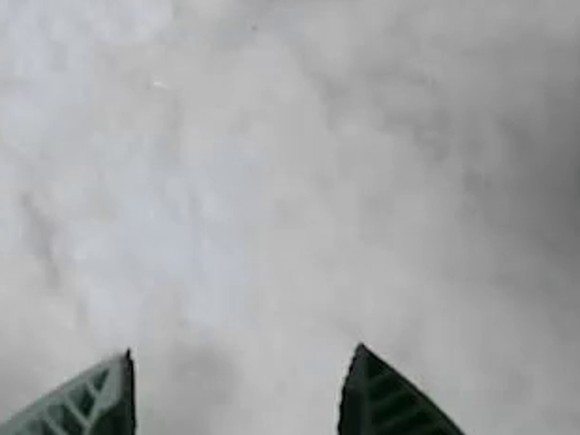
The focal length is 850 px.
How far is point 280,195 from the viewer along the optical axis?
0.577 feet

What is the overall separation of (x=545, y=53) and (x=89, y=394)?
11.5 centimetres

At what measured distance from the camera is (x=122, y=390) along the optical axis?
0.375 ft

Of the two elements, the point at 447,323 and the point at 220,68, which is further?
the point at 220,68

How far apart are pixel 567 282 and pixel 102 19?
0.376 feet

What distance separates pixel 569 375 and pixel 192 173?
83mm

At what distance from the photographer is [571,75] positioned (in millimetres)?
174

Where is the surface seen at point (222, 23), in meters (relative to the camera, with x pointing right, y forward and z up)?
(-0.015, 0.189, 0.043)

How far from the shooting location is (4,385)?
17.2cm

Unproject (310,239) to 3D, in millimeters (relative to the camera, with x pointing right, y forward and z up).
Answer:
(4, 172, -4)

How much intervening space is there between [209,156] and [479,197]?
0.182ft

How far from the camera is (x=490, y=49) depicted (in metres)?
0.178

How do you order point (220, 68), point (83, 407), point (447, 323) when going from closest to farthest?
point (83, 407) < point (447, 323) < point (220, 68)

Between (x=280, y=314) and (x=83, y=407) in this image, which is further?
(x=280, y=314)

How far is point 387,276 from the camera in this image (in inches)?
6.62

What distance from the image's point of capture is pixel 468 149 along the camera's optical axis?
173mm

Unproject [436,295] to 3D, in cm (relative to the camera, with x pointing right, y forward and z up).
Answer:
(2.8, 16.6, -1.5)

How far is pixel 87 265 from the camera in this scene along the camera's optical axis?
177mm

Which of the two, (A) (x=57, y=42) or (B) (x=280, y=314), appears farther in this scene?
(A) (x=57, y=42)

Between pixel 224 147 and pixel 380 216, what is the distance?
36 millimetres

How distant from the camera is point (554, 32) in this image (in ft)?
0.582

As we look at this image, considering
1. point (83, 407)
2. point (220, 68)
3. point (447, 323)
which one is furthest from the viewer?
point (220, 68)

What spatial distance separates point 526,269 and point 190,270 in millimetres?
65
